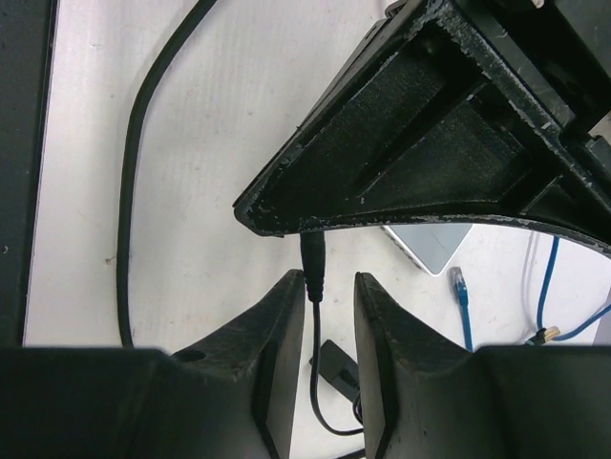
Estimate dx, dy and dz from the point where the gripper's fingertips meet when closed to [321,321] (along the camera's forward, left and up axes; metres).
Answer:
(0.189, -0.005, -0.057)

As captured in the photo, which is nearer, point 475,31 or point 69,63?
point 475,31

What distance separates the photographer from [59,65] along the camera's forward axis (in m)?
0.220

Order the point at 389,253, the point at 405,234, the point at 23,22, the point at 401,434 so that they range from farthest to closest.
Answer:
the point at 389,253 → the point at 405,234 → the point at 23,22 → the point at 401,434

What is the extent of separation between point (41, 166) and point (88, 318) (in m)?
0.091

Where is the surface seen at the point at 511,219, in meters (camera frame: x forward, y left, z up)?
(0.116, -0.060, 0.003)

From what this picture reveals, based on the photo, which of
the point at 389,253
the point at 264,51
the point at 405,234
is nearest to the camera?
the point at 264,51

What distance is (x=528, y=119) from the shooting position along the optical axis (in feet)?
0.322

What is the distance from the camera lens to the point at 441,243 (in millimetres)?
353

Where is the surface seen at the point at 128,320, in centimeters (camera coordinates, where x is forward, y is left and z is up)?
(26.4, 10.9, -5.6)

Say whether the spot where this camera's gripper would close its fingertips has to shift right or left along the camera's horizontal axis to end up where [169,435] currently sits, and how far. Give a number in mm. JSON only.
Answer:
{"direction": "left", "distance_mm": 21}

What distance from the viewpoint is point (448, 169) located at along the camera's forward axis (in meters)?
0.117

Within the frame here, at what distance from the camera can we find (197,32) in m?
0.246

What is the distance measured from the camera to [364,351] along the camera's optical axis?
0.105 meters

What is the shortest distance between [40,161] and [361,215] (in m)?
0.189

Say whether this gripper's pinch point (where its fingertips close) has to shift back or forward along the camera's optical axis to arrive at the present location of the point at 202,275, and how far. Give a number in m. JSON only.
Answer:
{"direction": "forward", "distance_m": 0.134}

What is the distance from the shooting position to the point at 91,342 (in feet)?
0.853

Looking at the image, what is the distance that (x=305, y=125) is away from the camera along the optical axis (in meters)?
0.115

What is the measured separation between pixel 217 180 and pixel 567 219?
206 millimetres

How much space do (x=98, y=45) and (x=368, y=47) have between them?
6.76 inches

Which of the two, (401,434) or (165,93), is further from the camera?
(165,93)

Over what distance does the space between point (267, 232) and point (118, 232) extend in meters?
0.155

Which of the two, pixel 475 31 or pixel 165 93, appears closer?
pixel 475 31

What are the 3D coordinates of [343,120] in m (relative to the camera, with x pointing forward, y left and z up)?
(0.111, -0.010, 0.029)

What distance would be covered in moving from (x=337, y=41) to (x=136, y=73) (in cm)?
13.4

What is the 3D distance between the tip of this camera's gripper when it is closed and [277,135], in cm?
15.9

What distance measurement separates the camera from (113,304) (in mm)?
261
